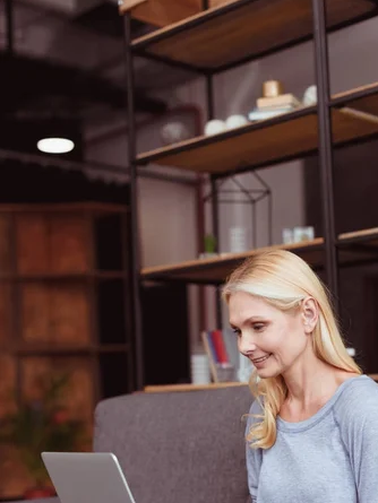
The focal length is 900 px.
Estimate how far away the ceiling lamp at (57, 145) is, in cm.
597.3
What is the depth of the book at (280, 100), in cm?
296.5
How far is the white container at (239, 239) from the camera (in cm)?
328.7
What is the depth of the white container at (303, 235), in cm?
299.0
